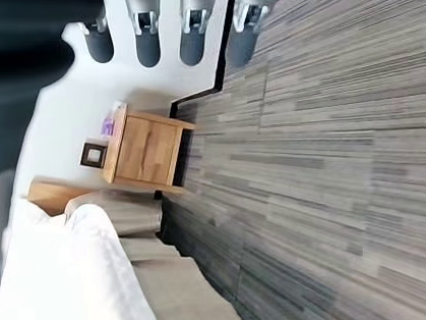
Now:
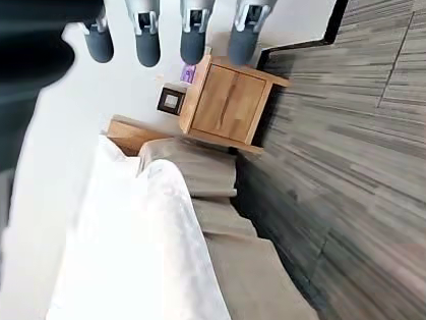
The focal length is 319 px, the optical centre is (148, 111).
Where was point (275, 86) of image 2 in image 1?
[185, 130]
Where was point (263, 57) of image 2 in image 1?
[173, 108]
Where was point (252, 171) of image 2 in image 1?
[178, 211]
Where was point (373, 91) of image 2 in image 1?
[254, 121]
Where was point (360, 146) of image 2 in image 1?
[252, 166]
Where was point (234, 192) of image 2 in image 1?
[159, 226]
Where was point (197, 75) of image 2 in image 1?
[116, 128]
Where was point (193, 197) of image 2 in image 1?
[121, 236]
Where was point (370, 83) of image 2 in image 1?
[251, 116]
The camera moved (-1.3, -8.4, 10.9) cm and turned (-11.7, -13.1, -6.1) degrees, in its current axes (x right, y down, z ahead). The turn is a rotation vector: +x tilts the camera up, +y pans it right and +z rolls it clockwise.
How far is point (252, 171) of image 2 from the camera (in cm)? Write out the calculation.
Same point in image 1: (178, 211)
Lens distortion: small
With the camera's turn undone = (178, 211) rotated by (11.7, 13.1, 6.1) degrees = (244, 152)
Parallax in y = 152 - 171 = -19 px
Pixels from centre = 152 - 111 = 41 px
Depth = (focal length * move down - pixels from centre * move ahead) / parallax = (319 * (-8.4) - 41 * 10.9) / (-19) = (-2679.6 - 446.9) / (-19) = -3126.5 / (-19) = 164.6 cm
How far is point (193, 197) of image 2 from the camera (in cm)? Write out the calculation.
Same point in image 1: (121, 236)
Lens distortion: small
With the camera's turn undone = (121, 236) rotated by (11.7, 13.1, 6.1) degrees = (185, 166)
Parallax in y = 166 - 197 = -31 px
Pixels from centre = 166 - 111 = 55 px
Depth = (focal length * move down - pixels from centre * move ahead) / parallax = (319 * (-8.4) - 55 * 10.9) / (-31) = (-2679.6 - 599.5) / (-31) = -3279.1 / (-31) = 105.8 cm
